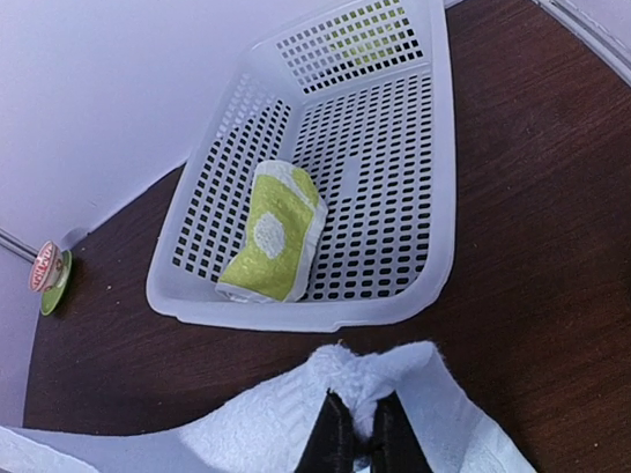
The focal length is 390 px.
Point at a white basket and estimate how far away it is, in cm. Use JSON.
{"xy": [342, 96], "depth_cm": 47.4}
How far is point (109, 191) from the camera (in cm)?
65.5
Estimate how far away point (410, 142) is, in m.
0.379
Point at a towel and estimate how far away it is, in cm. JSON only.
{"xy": [271, 271], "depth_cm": 31.2}
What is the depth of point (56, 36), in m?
0.418
